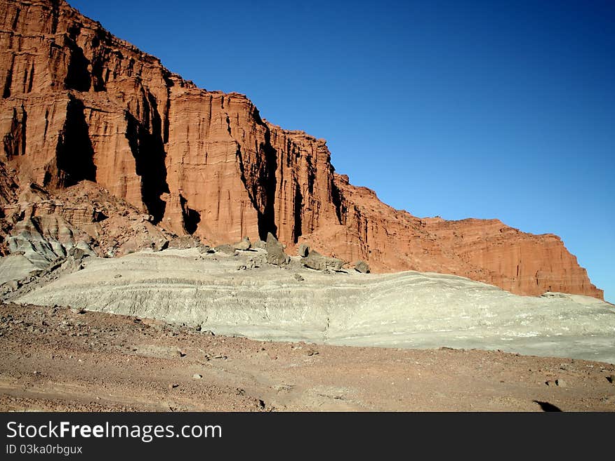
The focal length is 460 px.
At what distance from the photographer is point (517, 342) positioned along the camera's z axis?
23689 mm

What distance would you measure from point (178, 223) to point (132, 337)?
39117 millimetres

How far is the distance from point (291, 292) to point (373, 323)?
7.69 metres

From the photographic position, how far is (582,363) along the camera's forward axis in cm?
1855

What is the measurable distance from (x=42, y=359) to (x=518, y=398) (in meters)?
15.7

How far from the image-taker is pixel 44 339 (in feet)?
64.8

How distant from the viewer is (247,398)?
13.8 m

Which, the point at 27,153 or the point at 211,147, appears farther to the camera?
the point at 211,147

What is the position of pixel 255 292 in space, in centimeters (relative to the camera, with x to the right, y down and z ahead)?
(-406, 480, 3584)

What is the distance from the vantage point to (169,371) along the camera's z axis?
17.1 m

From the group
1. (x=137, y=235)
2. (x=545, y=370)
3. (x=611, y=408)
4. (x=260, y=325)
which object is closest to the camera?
(x=611, y=408)

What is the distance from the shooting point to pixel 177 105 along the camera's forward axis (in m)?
73.2

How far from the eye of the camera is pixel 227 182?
6706 cm

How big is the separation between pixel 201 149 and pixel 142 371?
57365 mm

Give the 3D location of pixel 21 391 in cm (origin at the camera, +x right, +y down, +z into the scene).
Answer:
(-743, 417, 1198)

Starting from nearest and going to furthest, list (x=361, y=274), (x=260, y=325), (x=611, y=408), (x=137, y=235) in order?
(x=611, y=408)
(x=260, y=325)
(x=361, y=274)
(x=137, y=235)

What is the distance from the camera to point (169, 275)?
36.7 metres

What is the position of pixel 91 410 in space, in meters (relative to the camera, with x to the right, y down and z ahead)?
(-5.07, 4.22, 10.84)

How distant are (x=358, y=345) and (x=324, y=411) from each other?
520 inches

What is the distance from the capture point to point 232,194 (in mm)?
66124

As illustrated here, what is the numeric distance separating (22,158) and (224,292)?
128 feet

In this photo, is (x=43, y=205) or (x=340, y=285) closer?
(x=340, y=285)

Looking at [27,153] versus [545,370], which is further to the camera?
[27,153]
